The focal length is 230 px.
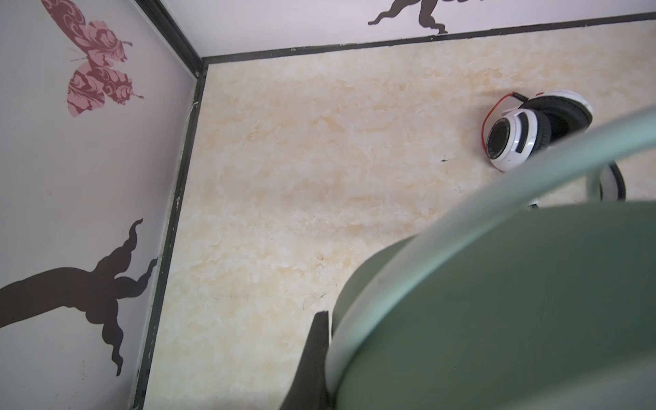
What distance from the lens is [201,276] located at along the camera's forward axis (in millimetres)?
423

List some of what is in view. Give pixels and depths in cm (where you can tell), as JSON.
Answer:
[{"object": "white-and-black headphones", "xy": [515, 135], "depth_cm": 36.1}, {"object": "green earcup", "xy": [496, 301]}]

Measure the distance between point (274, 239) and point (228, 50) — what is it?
486 millimetres

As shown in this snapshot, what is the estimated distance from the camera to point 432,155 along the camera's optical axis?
45.4 cm

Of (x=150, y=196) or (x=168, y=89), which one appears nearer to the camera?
(x=150, y=196)

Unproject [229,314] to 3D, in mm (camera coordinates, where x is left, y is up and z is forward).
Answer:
(177, -194, 399)

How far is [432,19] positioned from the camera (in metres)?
0.544

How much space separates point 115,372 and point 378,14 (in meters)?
0.844

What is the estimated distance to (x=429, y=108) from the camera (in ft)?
1.602

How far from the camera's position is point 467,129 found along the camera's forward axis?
465 mm

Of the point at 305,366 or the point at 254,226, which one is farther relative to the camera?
the point at 254,226

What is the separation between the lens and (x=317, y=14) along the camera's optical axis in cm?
52.9

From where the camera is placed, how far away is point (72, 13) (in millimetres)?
354

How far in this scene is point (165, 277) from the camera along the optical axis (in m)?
0.434

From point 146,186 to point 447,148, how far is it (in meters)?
0.615

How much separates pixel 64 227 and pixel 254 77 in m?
0.434

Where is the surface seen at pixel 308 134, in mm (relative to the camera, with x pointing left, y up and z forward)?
(50, 123, 496)

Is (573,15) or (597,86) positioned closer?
(597,86)
